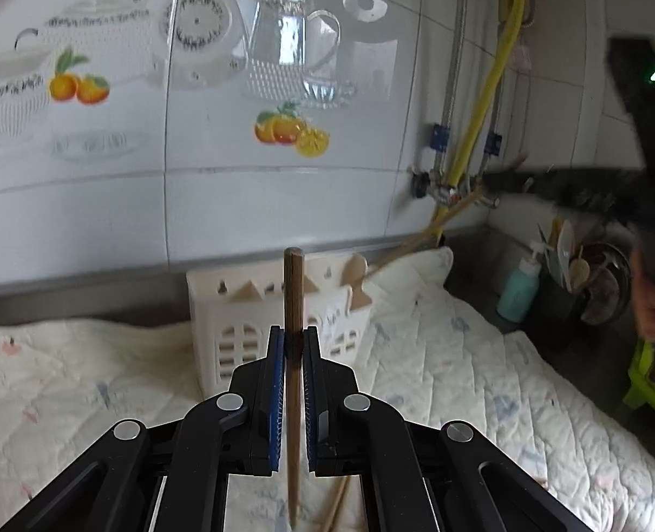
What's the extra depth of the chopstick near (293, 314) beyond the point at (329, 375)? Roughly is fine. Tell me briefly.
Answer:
The chopstick near (293, 314) is farther by 4 cm.
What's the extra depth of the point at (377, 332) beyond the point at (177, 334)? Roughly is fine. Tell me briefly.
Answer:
The point at (377, 332) is farther by 15 cm.
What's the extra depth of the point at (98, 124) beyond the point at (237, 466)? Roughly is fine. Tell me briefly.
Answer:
The point at (98, 124) is farther by 18 cm.
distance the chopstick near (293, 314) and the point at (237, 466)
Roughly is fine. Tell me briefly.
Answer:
Just about 7 cm.
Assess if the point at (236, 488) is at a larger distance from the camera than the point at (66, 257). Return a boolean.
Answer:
False
